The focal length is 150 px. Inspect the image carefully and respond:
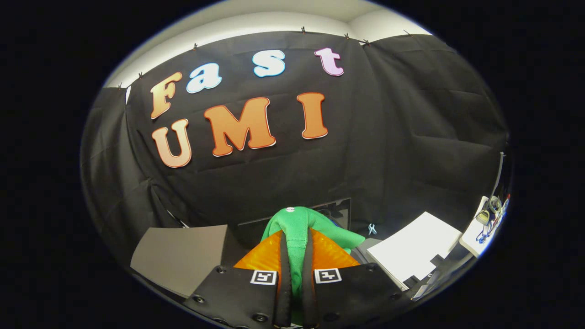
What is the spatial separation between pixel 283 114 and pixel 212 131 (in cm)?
42.6

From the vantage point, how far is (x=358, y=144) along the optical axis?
97.6 centimetres

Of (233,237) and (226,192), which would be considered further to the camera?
(226,192)

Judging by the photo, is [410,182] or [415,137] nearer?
[415,137]

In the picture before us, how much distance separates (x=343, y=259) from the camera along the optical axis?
0.266ft

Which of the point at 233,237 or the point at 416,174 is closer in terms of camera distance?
the point at 233,237

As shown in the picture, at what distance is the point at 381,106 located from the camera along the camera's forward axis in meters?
0.903

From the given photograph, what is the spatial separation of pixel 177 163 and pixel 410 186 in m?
1.661

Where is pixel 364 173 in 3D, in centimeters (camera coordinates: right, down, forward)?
(52.5, 5.5, 105.7)

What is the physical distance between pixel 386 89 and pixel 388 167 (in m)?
0.712

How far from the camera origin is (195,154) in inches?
28.42

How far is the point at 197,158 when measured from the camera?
2.404ft

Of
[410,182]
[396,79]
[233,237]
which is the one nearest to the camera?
[233,237]

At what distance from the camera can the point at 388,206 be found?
43.47 inches

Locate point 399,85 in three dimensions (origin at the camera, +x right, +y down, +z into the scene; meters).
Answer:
(0.733, -0.669, 0.674)

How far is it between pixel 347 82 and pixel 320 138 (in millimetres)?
529

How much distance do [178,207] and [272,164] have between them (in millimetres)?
845

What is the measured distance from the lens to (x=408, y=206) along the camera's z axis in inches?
36.81

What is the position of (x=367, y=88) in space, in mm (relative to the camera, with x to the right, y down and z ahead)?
(528, -678, 852)

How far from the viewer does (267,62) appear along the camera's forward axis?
2.160 ft

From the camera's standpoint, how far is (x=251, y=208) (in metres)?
0.915

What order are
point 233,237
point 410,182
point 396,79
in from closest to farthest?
point 233,237 → point 396,79 → point 410,182

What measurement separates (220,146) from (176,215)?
2.516 ft
